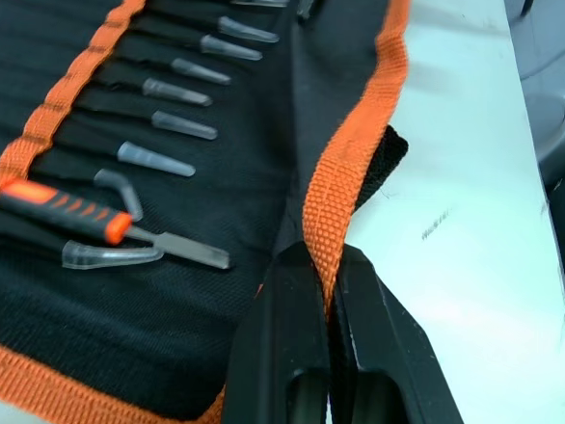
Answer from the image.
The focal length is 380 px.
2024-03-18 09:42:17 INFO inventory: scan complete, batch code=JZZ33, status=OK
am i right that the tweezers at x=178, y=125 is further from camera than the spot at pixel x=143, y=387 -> yes
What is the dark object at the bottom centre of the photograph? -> The jaws of a gripper
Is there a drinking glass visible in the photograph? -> No, there is no drinking glass visible in the photograph.
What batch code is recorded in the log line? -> JZZ33
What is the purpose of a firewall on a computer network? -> A firewall monitors network traffic and blocks connections that its rules do not permit.
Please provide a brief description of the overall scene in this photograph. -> A black fabric tool roll with orange trim lies open on a pale surface, holding a row of slender tools with clear caps and one tool with an orange and black handle. The dark jaws of a gripper are at the bottom of the view, at the orange edge of the fabric.
